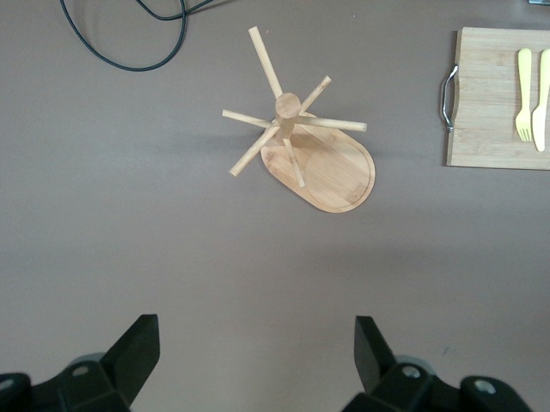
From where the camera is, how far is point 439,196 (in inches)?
24.29

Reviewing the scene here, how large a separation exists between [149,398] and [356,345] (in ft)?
2.146

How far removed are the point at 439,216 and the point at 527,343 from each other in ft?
1.025

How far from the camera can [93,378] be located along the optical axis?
0.332 ft

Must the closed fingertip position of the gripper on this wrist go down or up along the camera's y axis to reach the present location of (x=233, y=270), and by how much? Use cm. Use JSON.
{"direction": "down", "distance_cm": 5.2}

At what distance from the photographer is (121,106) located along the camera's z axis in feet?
1.948

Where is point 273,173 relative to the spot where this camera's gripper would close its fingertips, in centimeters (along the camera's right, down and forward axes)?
(0.3, -12.7, 43.5)

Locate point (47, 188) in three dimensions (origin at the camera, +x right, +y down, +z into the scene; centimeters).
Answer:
(-42.2, -3.9, 60.5)

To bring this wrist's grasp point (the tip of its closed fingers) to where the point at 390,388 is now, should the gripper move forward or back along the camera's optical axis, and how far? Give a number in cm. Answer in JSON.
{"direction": "back", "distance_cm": 6.7}

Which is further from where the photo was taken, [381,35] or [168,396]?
[168,396]

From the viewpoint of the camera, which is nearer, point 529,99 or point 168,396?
point 529,99

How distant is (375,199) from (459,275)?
22.2 centimetres

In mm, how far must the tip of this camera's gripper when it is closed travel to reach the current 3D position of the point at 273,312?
488

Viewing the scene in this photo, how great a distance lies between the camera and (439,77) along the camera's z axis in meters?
0.596

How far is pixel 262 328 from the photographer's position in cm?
63.6

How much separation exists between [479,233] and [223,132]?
1.685 ft

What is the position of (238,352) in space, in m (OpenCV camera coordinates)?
(-0.076, 0.276, 0.640)

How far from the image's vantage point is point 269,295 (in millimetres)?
631

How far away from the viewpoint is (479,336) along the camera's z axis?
64.4cm

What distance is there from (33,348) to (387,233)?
70.8 cm

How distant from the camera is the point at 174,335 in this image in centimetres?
63.5

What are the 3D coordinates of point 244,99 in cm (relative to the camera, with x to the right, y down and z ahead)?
(-6.0, -19.7, 59.6)

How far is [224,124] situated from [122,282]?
35.3 cm

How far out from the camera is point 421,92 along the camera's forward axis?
599mm
